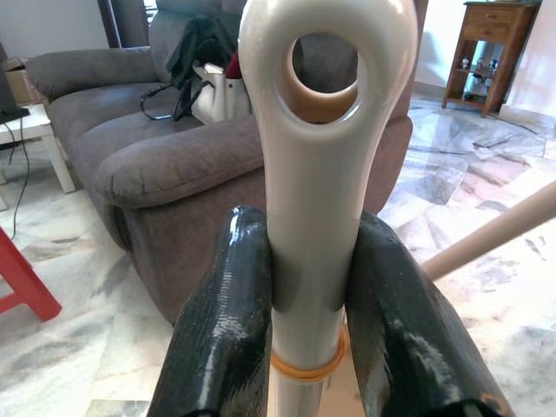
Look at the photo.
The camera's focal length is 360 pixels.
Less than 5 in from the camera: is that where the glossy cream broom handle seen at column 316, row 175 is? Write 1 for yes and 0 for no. 1
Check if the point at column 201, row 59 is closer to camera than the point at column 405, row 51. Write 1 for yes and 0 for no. 0
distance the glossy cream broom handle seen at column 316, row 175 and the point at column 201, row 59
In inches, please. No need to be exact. ~43 in
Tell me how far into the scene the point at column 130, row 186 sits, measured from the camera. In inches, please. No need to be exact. ~27 in
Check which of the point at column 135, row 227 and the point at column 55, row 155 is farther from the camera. The point at column 55, row 155
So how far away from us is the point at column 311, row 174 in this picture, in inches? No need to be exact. ~3 in
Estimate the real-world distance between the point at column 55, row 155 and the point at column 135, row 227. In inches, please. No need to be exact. ~42 in
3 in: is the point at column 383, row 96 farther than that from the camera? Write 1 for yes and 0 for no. 0
